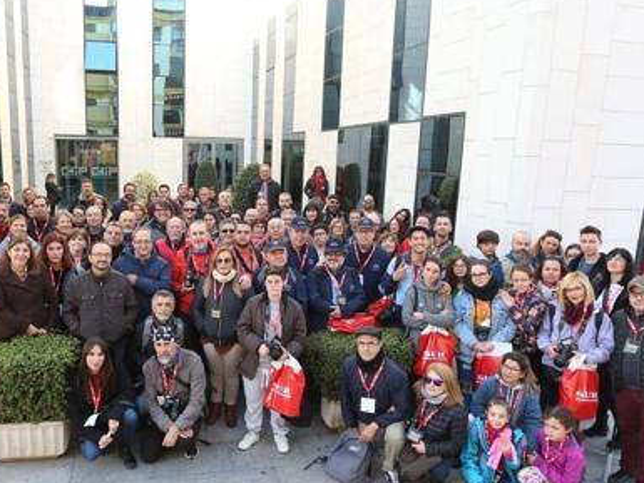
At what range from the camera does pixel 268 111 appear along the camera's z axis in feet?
78.5

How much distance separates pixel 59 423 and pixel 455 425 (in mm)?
3602

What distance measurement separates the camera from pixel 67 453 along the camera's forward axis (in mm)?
5246

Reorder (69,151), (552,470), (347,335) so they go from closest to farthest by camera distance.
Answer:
(552,470)
(347,335)
(69,151)

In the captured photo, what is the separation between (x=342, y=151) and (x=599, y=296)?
9.73m

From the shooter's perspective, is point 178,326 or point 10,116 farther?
point 10,116

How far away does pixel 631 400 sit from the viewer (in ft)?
17.5

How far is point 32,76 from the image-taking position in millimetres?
23947

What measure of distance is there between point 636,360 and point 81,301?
5.09m

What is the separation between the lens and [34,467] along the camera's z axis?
196 inches

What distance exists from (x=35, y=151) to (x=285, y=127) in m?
11.7

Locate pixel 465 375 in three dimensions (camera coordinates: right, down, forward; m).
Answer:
(1.49, 1.40, 6.12)

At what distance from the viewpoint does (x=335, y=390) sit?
594cm

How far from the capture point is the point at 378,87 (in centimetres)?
1353

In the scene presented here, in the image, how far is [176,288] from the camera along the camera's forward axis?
6.42 metres

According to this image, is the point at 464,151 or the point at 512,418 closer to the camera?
the point at 512,418

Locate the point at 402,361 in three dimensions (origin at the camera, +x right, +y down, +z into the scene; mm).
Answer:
(817, 1251, 5989)

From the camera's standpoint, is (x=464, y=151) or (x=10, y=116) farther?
(x=10, y=116)

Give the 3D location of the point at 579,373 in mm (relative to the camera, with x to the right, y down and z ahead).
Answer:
(2405, 1252, 5646)

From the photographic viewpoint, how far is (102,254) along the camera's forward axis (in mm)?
5361

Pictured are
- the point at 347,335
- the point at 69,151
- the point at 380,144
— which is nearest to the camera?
the point at 347,335

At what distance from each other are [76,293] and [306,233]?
304 centimetres

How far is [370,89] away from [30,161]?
17.0m
